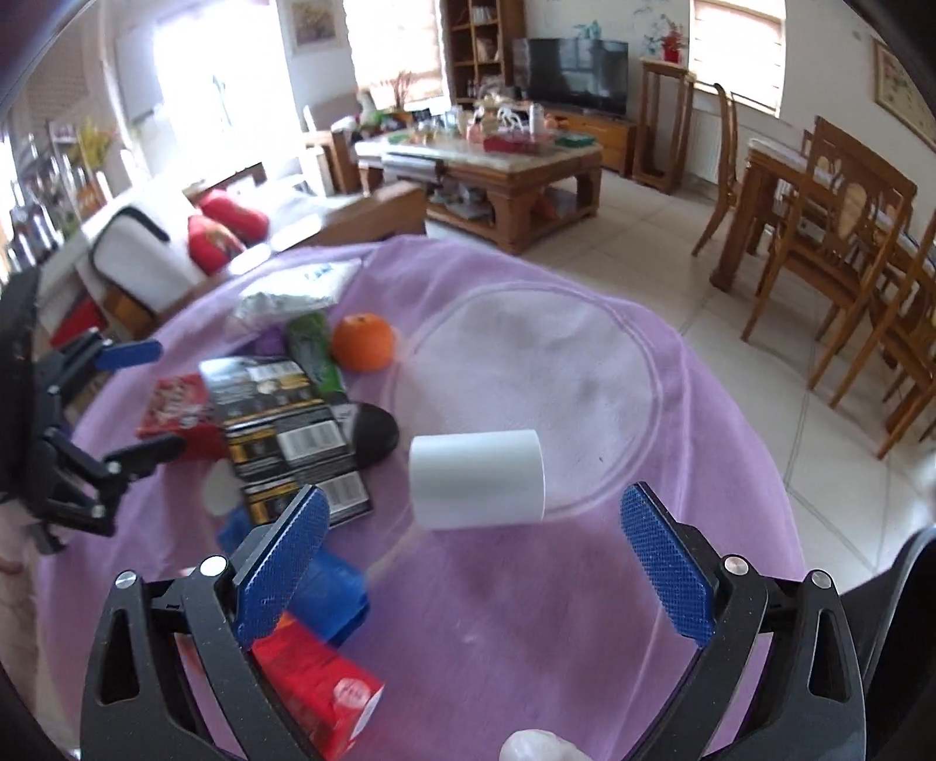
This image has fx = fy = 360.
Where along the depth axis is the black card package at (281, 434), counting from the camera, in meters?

About 0.157 meters

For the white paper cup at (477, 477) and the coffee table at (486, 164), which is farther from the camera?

The coffee table

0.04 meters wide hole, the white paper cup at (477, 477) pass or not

No

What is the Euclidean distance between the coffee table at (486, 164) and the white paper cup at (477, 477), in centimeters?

About 157.9 centimeters

